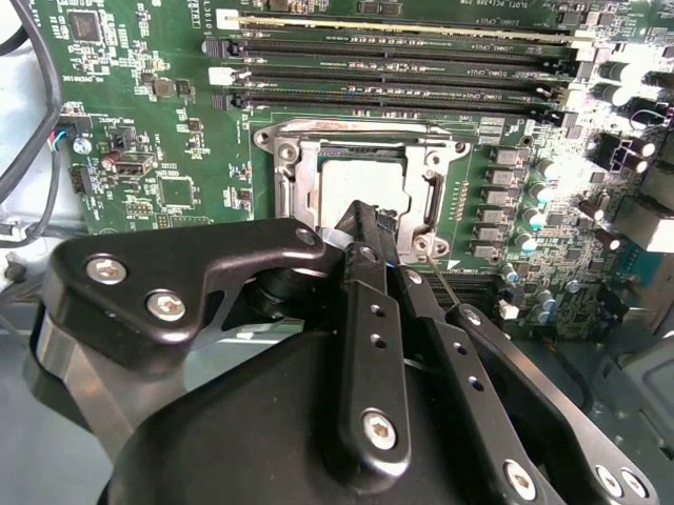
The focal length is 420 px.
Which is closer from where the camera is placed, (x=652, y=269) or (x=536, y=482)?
(x=536, y=482)

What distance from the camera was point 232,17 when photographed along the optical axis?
15.5 centimetres

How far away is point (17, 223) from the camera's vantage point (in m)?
0.23

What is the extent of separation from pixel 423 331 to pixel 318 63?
131 millimetres

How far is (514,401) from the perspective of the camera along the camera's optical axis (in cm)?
10.0

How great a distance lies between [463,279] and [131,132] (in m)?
0.19

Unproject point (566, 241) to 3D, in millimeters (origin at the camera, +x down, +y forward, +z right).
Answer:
(-5, 226, 126)

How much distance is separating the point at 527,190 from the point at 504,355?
133 mm

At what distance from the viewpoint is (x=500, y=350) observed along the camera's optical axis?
0.348 feet

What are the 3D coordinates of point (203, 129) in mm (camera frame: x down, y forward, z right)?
(-57, 196, -62)

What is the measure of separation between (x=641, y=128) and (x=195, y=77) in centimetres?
20.1

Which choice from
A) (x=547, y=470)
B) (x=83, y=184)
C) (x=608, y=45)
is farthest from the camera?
(x=83, y=184)

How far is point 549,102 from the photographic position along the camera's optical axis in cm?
18.3

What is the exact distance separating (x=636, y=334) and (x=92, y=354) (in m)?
0.26

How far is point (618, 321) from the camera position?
0.23 meters

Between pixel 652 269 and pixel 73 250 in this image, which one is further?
pixel 652 269

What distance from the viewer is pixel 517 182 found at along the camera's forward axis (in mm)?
210

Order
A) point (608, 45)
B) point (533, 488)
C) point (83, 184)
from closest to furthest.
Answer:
1. point (533, 488)
2. point (608, 45)
3. point (83, 184)

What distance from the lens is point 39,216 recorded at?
23.4cm

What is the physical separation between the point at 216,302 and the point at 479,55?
156 mm

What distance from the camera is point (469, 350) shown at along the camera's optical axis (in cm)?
9.5

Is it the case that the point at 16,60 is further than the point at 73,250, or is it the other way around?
the point at 16,60

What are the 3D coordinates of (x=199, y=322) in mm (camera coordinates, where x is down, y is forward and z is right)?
(13, 73, -24)
